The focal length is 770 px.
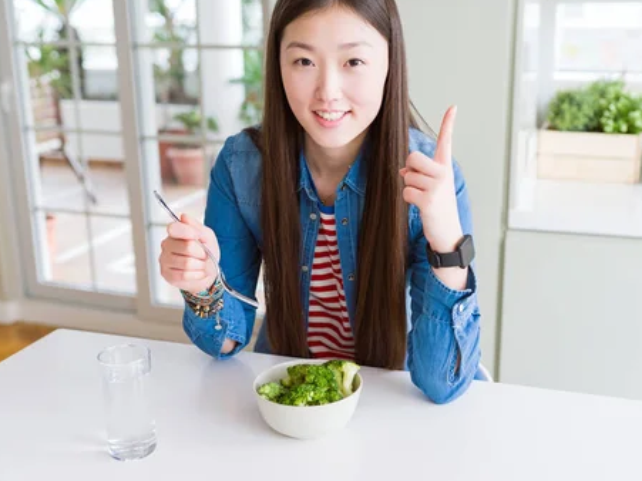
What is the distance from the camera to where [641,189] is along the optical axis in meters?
2.31

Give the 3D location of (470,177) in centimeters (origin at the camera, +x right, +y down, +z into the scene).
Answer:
(42, -18, 217)

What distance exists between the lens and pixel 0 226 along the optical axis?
3335 mm

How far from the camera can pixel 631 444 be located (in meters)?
0.97

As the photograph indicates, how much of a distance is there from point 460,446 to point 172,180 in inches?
148

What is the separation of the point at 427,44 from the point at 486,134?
296 millimetres

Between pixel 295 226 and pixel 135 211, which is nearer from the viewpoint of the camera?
pixel 295 226

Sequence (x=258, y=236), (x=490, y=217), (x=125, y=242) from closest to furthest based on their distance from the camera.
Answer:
1. (x=258, y=236)
2. (x=490, y=217)
3. (x=125, y=242)

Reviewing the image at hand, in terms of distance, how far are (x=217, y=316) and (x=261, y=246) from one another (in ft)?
0.71

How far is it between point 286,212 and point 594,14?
1.64 meters

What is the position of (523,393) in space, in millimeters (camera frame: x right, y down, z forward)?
(292, 221, 1101)

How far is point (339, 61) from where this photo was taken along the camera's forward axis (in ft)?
3.79

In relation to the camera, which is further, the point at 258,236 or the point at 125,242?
the point at 125,242

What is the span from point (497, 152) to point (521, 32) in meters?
0.33

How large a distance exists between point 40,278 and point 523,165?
7.22 feet

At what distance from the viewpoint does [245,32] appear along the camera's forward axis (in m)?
3.06

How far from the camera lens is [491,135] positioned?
6.97 ft

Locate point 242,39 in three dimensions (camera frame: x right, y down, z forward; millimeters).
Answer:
(-308, -795, 3072)

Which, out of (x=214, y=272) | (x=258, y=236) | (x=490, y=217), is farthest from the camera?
(x=490, y=217)

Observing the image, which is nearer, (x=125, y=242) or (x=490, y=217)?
(x=490, y=217)

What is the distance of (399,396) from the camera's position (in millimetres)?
1107

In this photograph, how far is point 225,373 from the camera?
1.20m

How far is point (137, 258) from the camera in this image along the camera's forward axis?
3.15 meters
